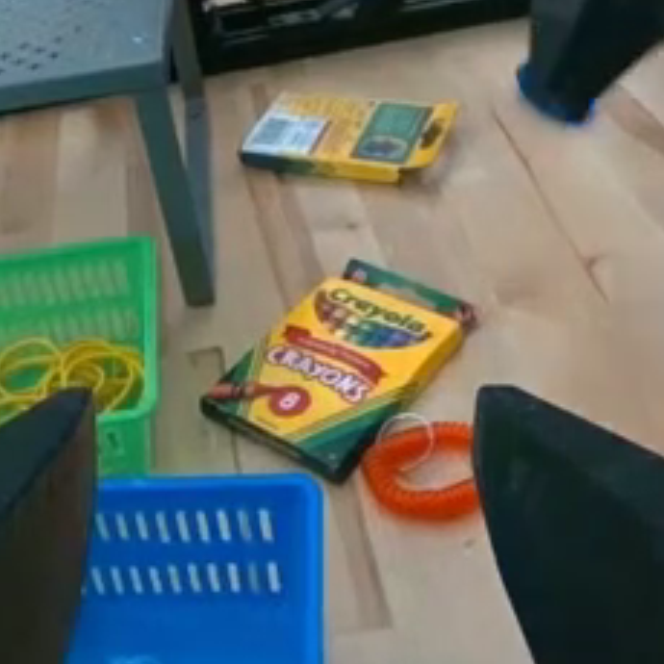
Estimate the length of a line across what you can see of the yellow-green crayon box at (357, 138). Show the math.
Actual span ≈ 11.8 cm
Opposite edges: (248, 130), (444, 146)
Span in the image = √((444 - 248)² + (146 - 130)²) = 197 px
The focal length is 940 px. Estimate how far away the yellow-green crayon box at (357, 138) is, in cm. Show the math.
Depth = focal length × actual span / span in the image = 940 × 11.8 / 197 = 56.3 cm
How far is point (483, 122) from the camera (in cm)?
56.0
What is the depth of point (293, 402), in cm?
39.3
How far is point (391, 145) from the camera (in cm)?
53.8
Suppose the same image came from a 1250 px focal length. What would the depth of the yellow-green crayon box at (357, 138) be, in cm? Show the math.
Depth = focal length × actual span / span in the image = 1250 × 11.8 / 197 = 74.9 cm
